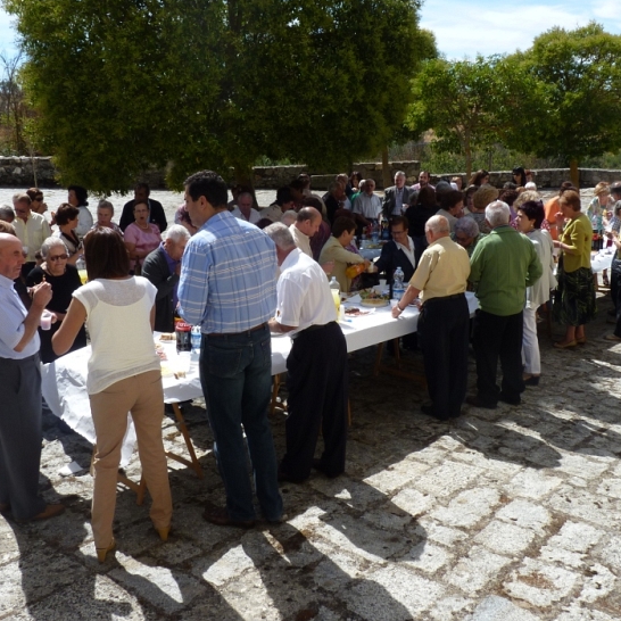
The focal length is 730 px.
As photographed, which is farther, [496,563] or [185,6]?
[185,6]

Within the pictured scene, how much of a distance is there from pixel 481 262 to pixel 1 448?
3.74 metres

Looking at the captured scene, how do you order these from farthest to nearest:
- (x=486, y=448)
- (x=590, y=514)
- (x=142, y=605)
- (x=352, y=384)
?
1. (x=352, y=384)
2. (x=486, y=448)
3. (x=590, y=514)
4. (x=142, y=605)

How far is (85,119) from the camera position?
8985mm

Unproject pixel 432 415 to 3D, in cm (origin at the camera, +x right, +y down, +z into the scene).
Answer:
(101, 87, 598)

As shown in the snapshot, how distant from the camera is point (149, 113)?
884 cm

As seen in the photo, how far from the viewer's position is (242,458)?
13.5 ft

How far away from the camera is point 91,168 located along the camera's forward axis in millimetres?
9309

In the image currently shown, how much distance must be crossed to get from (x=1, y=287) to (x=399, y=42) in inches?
300

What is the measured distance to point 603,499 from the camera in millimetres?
4566

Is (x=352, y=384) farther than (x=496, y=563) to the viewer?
Yes

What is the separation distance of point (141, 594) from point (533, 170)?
24591mm

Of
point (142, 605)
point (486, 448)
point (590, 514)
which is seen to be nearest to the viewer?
point (142, 605)

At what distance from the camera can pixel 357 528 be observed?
424cm

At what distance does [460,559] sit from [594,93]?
18220 millimetres

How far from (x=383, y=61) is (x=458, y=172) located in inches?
645

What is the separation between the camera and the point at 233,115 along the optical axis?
30.2ft

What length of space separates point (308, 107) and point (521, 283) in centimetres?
450

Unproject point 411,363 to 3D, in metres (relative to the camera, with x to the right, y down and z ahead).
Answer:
(0.98, 0.51, 7.07)

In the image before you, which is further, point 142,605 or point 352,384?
point 352,384

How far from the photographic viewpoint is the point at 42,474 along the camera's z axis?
4981mm

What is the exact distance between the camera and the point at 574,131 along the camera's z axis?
19564mm

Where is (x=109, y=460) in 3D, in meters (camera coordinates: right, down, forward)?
(-1.04, 0.77, 3.77)
